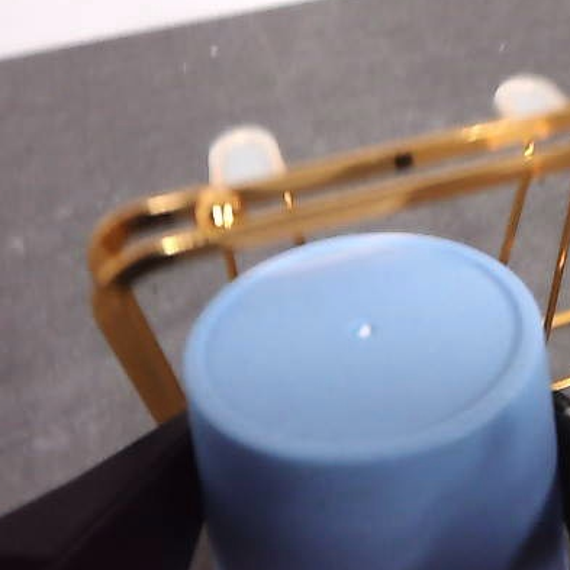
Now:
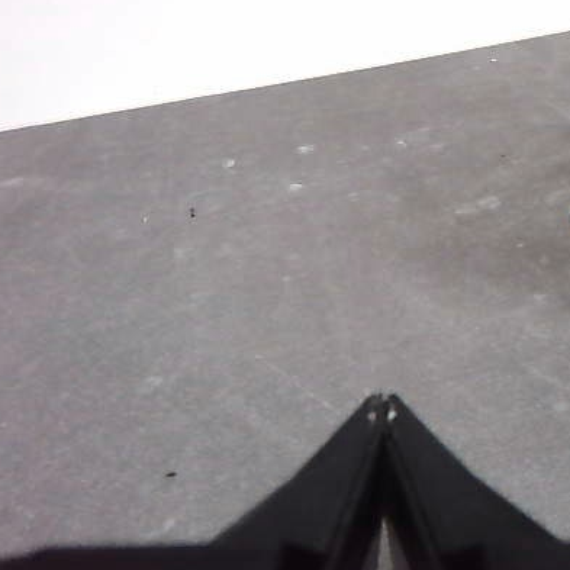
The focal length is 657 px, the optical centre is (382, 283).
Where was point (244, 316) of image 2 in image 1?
out of view
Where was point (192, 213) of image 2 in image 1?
out of view
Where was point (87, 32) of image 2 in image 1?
out of view
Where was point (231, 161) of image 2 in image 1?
out of view
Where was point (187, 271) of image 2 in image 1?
out of view
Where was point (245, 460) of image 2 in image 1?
out of view
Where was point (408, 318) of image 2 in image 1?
out of view
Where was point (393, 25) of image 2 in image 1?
[90, 14]
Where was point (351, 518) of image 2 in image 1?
on the gripper
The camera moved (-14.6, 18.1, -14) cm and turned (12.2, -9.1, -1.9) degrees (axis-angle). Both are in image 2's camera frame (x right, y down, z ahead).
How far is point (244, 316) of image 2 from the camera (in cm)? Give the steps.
Same point in image 1: out of view, so can't triangulate
Depth by eye ≈ 37.0 cm
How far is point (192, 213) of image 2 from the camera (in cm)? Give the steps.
Same point in image 1: out of view, so can't triangulate
Depth by eye ≈ 48.2 cm
